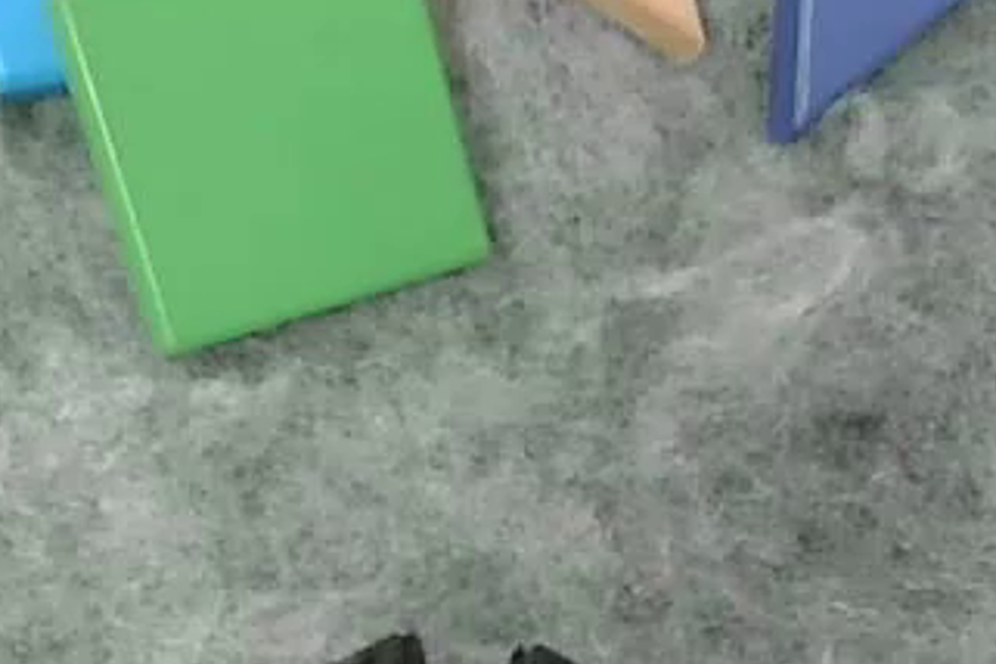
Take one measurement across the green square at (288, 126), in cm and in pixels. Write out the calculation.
True size ≈ 3.5 cm
Edge pixels: (100, 177), (445, 85)
Apparent size = √((445 − 100)² + (177 − 85)²) = 357 px
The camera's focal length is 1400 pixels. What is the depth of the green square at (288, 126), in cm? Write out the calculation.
Depth = focal length × true size / apparent size = 1400 × 3.5 / 357 = 13.7 cm
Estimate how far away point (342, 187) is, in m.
0.139
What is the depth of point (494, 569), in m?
0.147
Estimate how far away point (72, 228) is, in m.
0.145
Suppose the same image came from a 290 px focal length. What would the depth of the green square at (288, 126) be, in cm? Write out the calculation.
Depth = focal length × true size / apparent size = 290 × 3.5 / 357 = 2.8 cm
